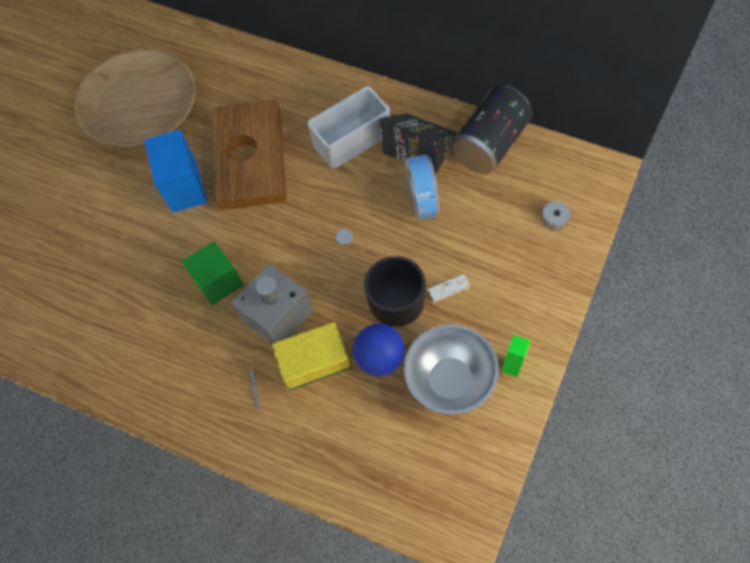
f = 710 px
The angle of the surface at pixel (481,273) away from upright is 90 degrees.
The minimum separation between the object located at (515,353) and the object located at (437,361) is 0.009 meters.
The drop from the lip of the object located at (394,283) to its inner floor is 0.046 meters.
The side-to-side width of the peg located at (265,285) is 0.025 meters.
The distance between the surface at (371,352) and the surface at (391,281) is 0.136 meters.
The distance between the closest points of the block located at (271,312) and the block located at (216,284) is 0.038 meters.
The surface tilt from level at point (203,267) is 0 degrees.
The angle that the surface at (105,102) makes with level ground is 2 degrees.
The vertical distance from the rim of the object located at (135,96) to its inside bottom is 0.015 meters.
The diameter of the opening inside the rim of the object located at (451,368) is 0.110 meters.
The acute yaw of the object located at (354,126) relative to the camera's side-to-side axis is 35 degrees.
